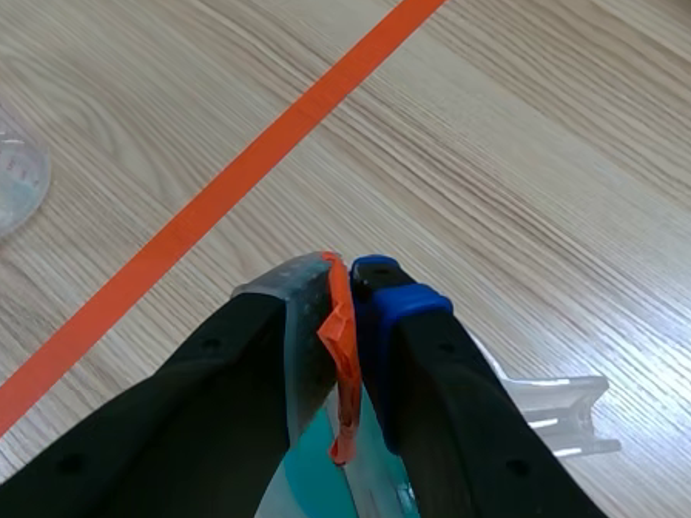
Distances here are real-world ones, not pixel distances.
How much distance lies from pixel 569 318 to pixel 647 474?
7.8cm

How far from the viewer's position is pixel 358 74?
1.132 feet

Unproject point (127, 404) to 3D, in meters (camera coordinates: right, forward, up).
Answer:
(-0.027, 0.077, -0.018)

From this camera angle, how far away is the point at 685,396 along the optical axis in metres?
0.266

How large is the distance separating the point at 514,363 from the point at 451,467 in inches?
8.80

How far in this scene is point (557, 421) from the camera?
270mm

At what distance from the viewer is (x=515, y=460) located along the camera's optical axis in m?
0.066

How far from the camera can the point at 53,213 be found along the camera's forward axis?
1.131ft

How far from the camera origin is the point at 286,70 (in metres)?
0.353

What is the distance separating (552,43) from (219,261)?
0.725 ft

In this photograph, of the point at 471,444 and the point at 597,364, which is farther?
the point at 597,364

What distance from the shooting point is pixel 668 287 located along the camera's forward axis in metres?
0.282

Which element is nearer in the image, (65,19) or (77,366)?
(77,366)

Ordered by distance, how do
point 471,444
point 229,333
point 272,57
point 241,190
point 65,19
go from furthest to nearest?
point 65,19
point 272,57
point 241,190
point 229,333
point 471,444

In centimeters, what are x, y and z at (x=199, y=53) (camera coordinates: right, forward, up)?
(-8.5, 36.6, 12.2)

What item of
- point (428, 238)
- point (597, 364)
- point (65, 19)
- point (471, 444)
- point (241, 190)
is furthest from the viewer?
point (65, 19)

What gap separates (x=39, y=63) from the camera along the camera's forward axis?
381mm

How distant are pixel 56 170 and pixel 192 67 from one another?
3.78 inches

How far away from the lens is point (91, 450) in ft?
0.225

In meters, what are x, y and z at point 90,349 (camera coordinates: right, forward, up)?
(-0.128, 0.316, -0.046)

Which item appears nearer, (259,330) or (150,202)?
(259,330)

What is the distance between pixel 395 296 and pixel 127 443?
0.051 m

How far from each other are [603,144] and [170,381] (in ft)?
0.951
